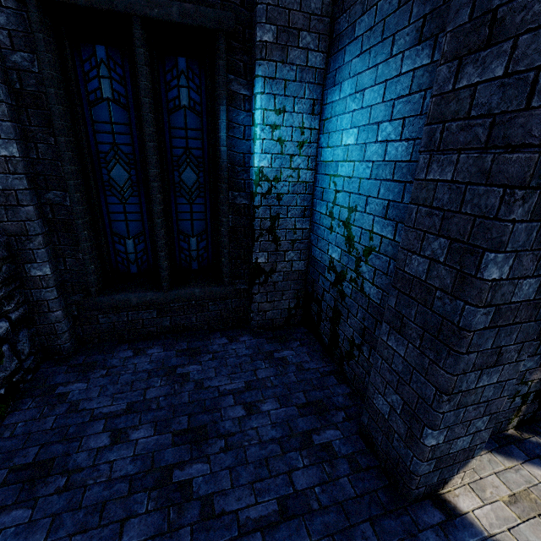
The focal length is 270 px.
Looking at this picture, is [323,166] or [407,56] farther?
[323,166]

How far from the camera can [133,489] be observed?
2.53 m

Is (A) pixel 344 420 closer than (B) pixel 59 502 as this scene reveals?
No

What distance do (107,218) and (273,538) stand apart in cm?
442

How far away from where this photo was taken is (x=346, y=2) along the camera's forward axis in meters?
3.37

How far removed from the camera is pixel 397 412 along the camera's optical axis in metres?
2.53

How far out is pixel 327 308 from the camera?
437cm

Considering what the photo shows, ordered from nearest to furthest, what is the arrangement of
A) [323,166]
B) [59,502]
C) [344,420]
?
[59,502], [344,420], [323,166]

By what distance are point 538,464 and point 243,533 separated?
3177 mm

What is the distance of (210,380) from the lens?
3826mm

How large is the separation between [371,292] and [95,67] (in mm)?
4587

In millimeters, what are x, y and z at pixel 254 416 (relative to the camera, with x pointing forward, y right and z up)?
(3316, -192, -1788)

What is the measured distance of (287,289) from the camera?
486cm

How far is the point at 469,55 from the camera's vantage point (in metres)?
1.71

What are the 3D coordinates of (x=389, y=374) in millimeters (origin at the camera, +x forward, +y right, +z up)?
(2609, 1146, -999)

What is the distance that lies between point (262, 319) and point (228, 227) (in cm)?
176

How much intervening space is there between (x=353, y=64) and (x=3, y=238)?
189 inches

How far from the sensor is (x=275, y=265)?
461 centimetres

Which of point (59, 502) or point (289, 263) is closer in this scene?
point (59, 502)

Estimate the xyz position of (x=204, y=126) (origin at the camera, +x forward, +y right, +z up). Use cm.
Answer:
(414, -100, 220)

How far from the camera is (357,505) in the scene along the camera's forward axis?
2.49 m

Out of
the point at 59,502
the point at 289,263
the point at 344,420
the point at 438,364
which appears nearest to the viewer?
the point at 438,364

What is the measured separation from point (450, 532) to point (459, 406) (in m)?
1.19
